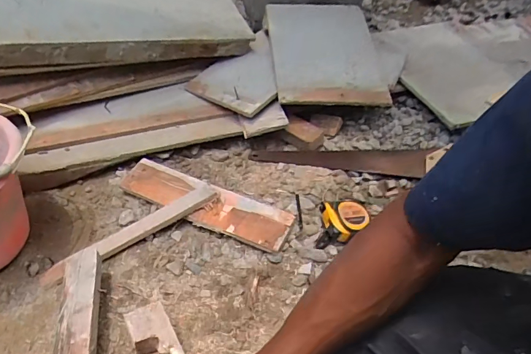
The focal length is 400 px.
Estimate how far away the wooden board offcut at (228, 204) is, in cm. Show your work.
Edge pixels: (126, 174), (287, 235)
True span ≈ 33.5 cm
Span in pixels = √((287 − 126)² + (235 − 174)²) = 172 px
Distance from the camera = focal length × true span ÷ span in pixels = 400 × 33.5 ÷ 172 = 77.9 cm
